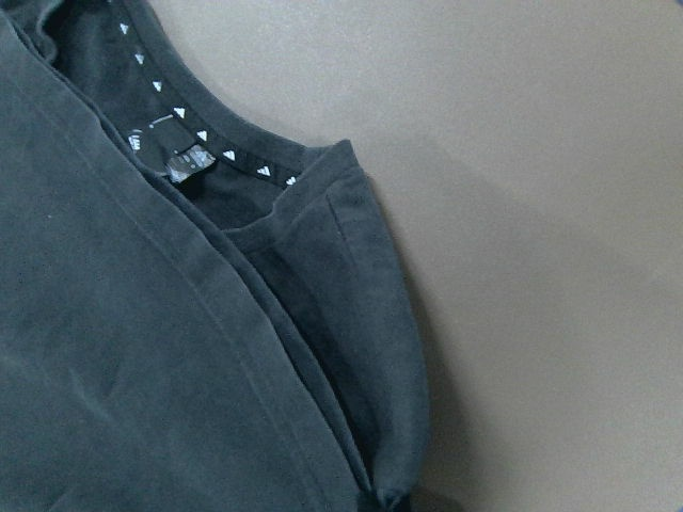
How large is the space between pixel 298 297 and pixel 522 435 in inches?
4.75

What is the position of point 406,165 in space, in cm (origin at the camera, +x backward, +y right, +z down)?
(-23.8, 3.0, -4.3)

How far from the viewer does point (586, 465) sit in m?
0.22

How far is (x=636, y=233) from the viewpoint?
215 mm

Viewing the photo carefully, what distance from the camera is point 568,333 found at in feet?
0.72

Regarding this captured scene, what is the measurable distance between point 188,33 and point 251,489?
0.766 feet

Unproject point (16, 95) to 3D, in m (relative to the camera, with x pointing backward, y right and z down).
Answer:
(-0.282, -0.187, -0.091)

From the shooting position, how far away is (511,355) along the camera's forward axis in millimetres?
224

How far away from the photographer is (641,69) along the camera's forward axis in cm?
21.8

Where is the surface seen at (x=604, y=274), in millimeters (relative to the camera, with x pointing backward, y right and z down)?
(-217, 115, 9)

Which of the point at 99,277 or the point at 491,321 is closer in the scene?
the point at 491,321

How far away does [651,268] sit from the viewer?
0.21m

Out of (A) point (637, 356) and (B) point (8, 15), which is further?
(B) point (8, 15)

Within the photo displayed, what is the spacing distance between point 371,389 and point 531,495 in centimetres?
8.5

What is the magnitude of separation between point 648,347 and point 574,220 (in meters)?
0.06

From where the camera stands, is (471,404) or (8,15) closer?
(471,404)

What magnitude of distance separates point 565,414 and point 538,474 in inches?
1.16

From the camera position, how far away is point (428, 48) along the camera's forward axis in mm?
238

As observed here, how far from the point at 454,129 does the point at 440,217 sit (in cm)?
4.2

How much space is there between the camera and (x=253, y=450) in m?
0.23

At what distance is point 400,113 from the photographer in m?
0.24
